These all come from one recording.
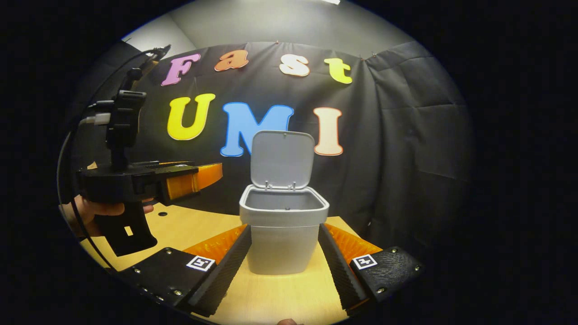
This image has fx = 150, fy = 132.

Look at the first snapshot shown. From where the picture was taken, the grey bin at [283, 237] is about 29 cm away.
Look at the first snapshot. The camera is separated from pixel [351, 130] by 74 cm.
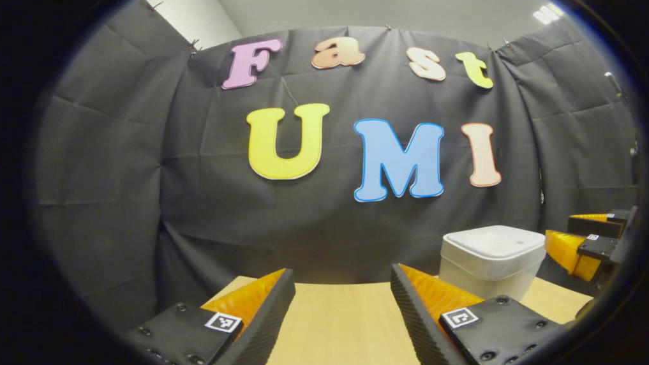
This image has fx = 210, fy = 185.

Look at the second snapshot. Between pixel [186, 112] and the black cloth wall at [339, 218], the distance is 85 cm.
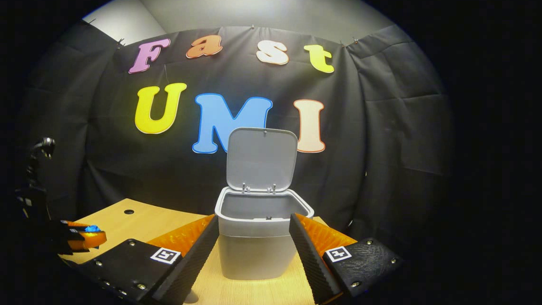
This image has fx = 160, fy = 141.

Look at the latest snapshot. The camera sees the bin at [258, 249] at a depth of 25 cm.
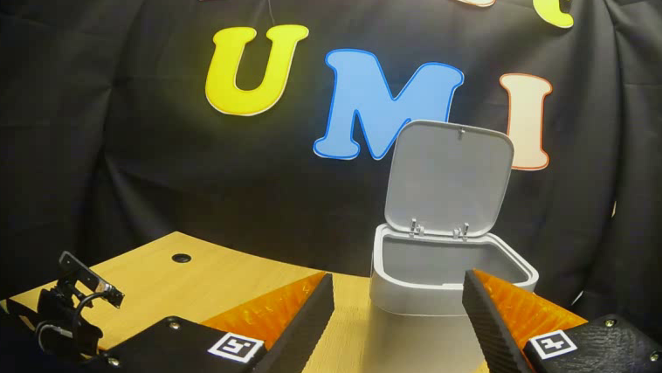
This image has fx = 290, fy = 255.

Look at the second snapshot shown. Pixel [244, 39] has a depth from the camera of 74 cm.
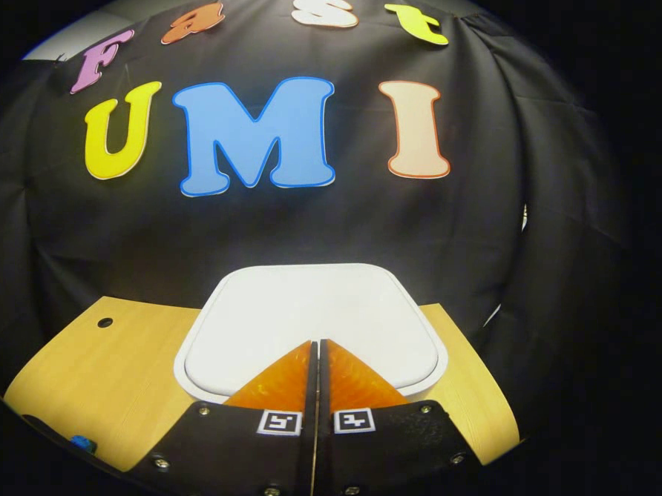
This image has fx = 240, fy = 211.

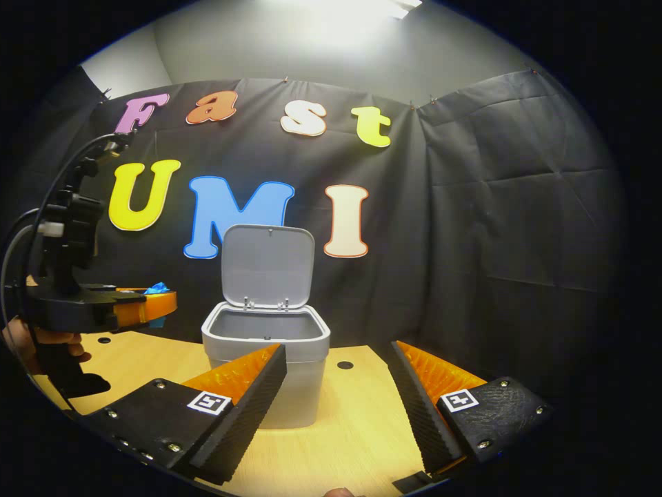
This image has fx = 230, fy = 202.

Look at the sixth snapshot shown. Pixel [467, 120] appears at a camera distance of 68 cm.
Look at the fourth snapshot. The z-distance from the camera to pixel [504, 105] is 59 cm.
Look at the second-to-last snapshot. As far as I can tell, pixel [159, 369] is 34 cm from the camera.
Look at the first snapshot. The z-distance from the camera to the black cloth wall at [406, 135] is 59 cm.
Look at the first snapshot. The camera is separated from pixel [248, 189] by 41 cm.
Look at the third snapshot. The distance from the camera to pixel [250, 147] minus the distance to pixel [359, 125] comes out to -37 cm.
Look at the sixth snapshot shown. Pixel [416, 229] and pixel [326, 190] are 41 cm apart.
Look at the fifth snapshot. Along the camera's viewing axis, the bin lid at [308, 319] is 20 cm out.
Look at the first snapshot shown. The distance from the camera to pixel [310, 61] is 68 cm.
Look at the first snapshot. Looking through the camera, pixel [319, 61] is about 68 cm away.
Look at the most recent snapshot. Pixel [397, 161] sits 87 cm from the camera.
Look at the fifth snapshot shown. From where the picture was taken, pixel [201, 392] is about 10 cm away.
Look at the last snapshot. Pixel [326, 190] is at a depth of 77 cm.
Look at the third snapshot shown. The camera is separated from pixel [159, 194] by 58 cm.
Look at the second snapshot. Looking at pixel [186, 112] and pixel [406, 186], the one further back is pixel [186, 112].
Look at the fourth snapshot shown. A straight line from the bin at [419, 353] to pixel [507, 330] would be 28 cm long.
